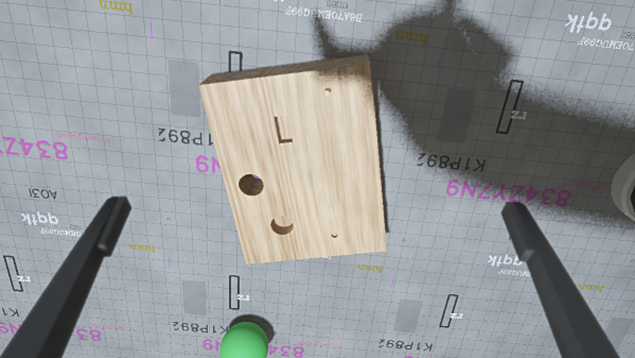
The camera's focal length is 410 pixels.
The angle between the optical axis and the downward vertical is 29 degrees.
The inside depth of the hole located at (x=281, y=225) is 1.5 centimetres.
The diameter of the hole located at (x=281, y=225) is 2.4 centimetres.
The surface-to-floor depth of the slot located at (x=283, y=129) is 1.0 centimetres.
